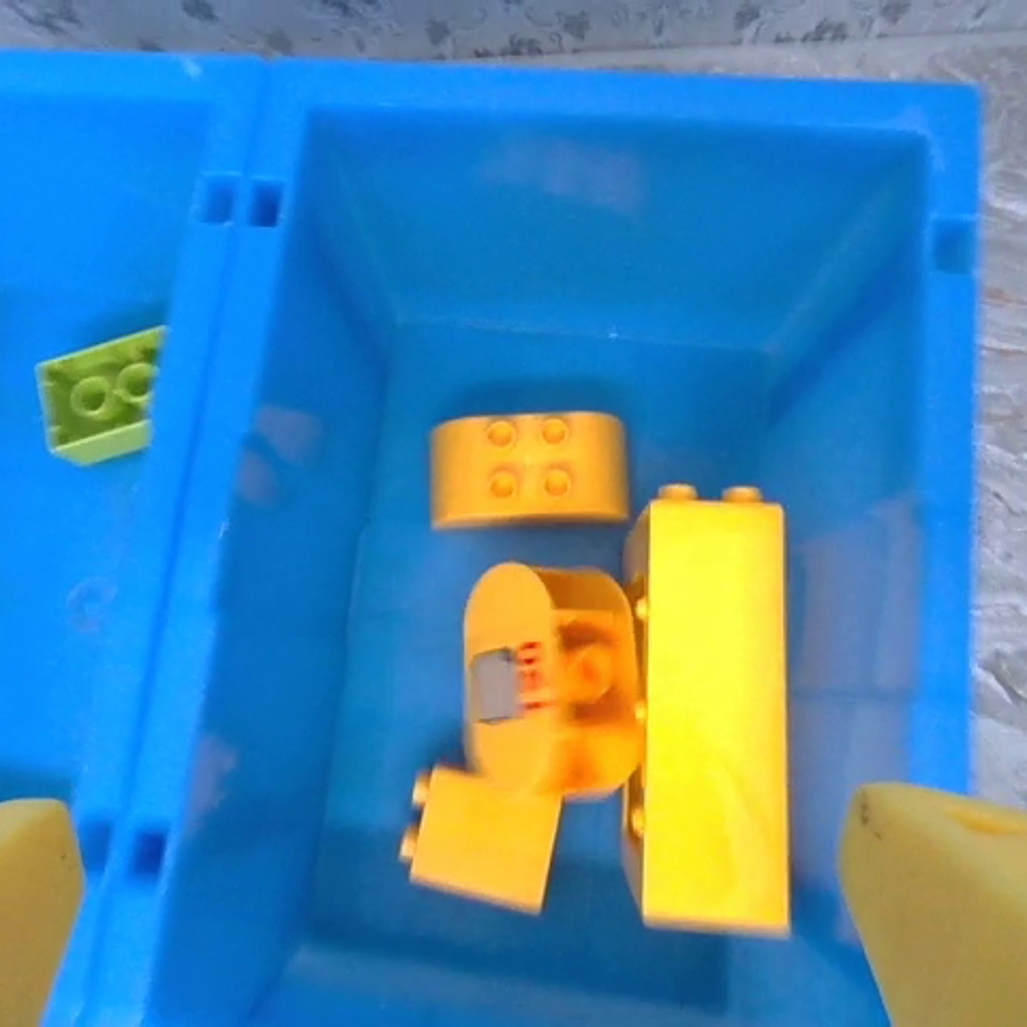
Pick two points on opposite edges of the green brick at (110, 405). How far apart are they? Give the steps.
Physical size ≈ 3.6 cm
Endpoints: (94, 347), (124, 452)
Size in pixels = √((124 − 94)² + (452 − 347)²) = 109 px
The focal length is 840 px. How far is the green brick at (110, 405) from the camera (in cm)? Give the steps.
Distance from the camera = focal length × physical size / size in pixels = 840 × 3.6 / 109 = 27.7 cm
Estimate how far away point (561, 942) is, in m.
0.245
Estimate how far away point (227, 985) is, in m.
0.190
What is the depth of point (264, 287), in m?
0.178
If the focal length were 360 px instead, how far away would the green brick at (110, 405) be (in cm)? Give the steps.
Distance from the camera = focal length × physical size / size in pixels = 360 × 3.6 / 109 = 11.9 cm
